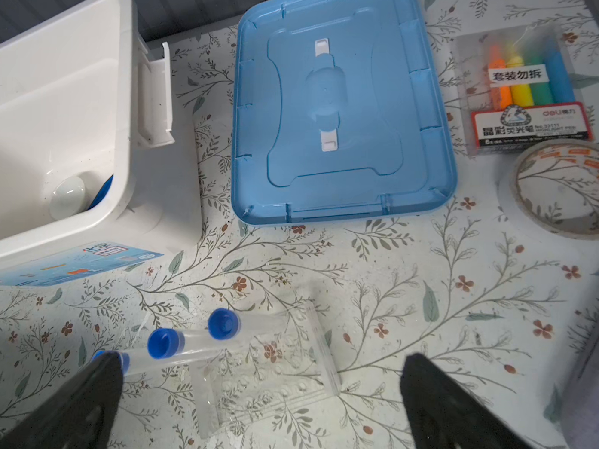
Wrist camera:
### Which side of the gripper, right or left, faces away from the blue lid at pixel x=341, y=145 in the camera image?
Left

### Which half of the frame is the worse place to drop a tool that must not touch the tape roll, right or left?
Right

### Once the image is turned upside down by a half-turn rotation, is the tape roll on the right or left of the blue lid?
Left

